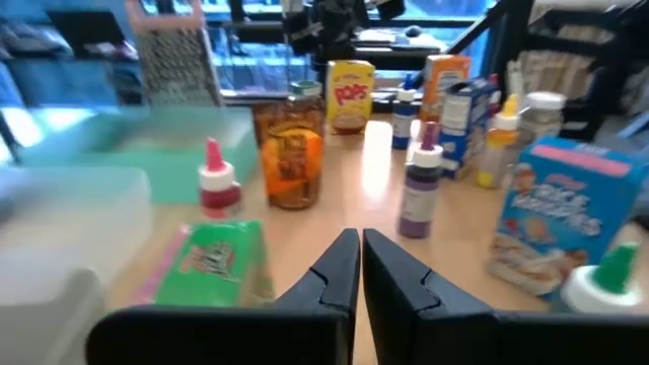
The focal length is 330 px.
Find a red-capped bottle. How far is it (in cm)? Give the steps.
Position in the image: (219, 187)
Opposite edges: (200, 179), (234, 177)
Apparent span = sqrt((234 - 200)^2 + (179 - 177)^2) = 34 px
True span: about 2.7 cm
Distance from the camera = focal length * true span / apparent span = 330 * 2.7 / 34 = 26.2 cm
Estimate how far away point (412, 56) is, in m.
1.110
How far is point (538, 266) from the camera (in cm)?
26.5
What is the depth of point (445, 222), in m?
0.370
